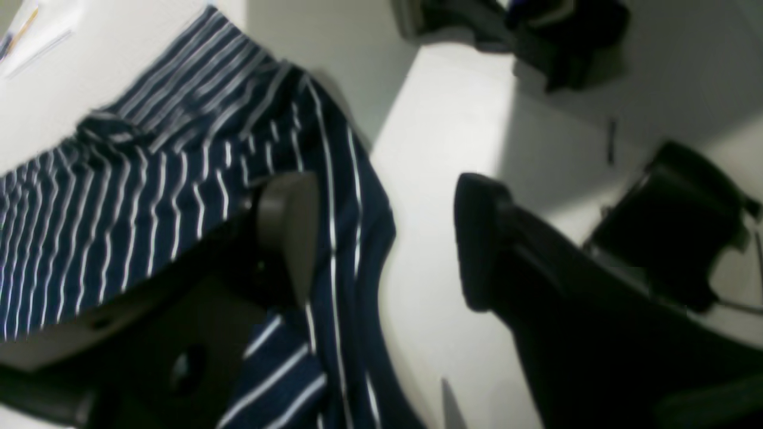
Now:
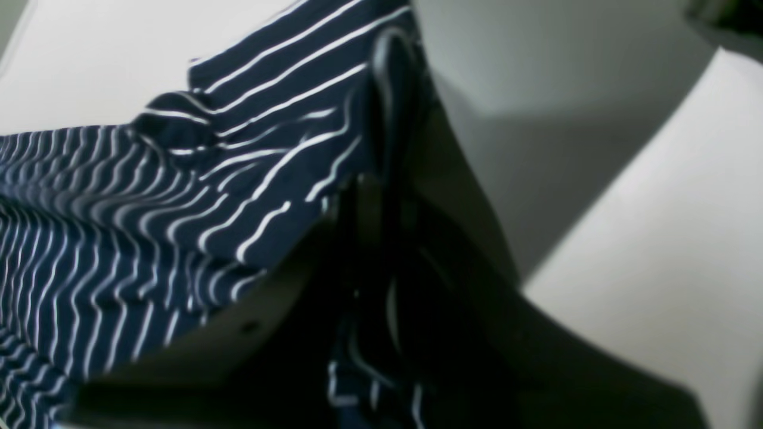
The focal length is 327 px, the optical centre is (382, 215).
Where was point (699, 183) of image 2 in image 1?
[429, 109]
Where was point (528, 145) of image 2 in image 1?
[345, 116]
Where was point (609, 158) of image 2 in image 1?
[386, 110]
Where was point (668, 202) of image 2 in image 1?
[417, 122]
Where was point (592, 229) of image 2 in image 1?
[385, 147]
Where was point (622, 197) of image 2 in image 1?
[396, 127]
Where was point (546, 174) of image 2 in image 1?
[357, 127]
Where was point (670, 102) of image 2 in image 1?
[409, 76]
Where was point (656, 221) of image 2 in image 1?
[413, 133]
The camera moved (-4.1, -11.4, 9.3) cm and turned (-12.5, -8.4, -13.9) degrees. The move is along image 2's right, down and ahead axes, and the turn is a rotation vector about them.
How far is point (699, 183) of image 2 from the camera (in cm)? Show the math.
Same point in image 1: (429, 109)
Lens distortion: small
Corrected for the turn = (429, 109) rotated by (12.5, 8.4, 13.9) degrees = (524, 40)
Disparity in x = 524 − 699 = -175 px
Pixels from centre = 524 − 382 = 142 px
Depth = (focal length × move right − pixels from centre × move ahead) / disparity = (327 × (-4.1) − 142 × 9.3) / (-175) = (-1340.7 − 1320.6) / (-175) = -2661.3 / (-175) = 15.2 cm
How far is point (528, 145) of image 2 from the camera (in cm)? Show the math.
Same point in image 1: (345, 116)
Lens distortion: small
Corrected for the turn = (345, 116) rotated by (12.5, 8.4, 13.9) degrees = (428, 31)
Disparity in y = 31 − 145 = -114 px
Pixels from centre = 31 − 215 = -184 px
Depth = (focal length × move down − pixels from centre × move ahead) / disparity = (327 × (-11.4) − (-184) × 9.3) / (-114) = (-3727.8 − (-1711.2)) / (-114) = -2016.6 / (-114) = 17.7 cm
